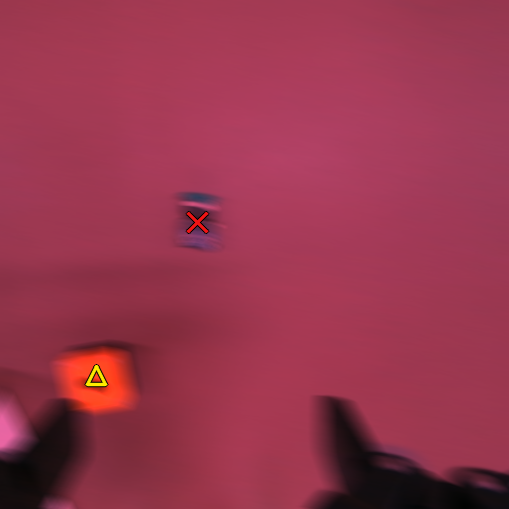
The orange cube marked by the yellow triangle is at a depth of 0.584 meters.
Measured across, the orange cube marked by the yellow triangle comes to 0.084 meters.
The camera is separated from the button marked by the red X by 0.586 meters.
